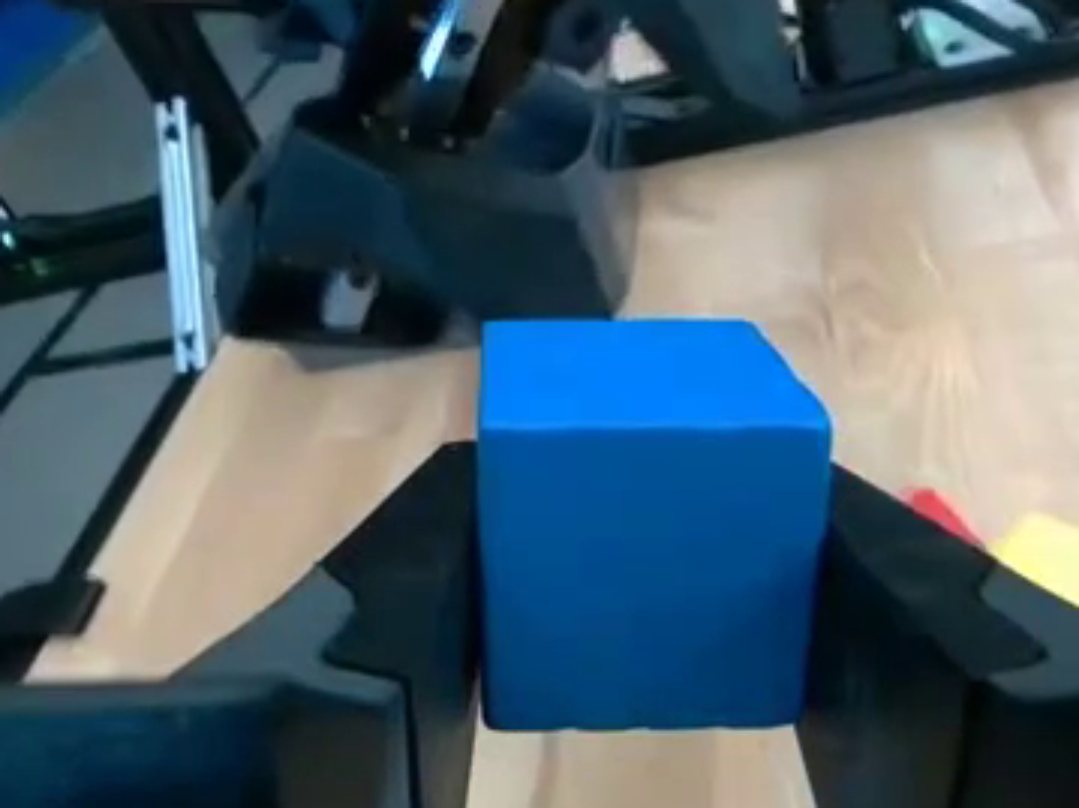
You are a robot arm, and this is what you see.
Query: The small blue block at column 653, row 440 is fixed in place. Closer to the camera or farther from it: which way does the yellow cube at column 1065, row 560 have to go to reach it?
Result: closer
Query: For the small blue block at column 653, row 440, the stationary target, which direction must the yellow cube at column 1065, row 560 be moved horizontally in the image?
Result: left
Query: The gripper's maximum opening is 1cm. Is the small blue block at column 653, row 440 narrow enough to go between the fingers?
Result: no
